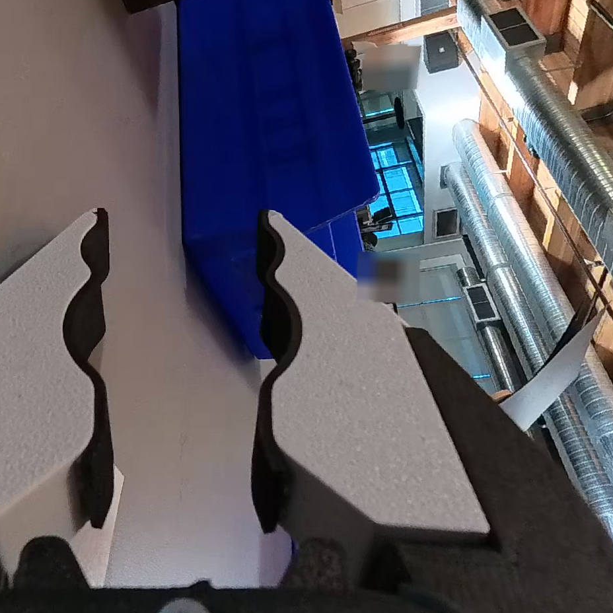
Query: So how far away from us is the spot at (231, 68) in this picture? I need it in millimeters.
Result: 322 millimeters
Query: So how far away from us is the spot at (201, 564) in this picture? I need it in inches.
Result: 9.0 inches
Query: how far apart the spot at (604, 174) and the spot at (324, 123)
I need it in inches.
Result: 176.4 inches
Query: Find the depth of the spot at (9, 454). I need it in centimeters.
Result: 6.5 centimeters
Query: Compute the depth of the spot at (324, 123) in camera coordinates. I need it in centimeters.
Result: 28.3 centimeters
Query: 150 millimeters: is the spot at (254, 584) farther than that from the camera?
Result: yes
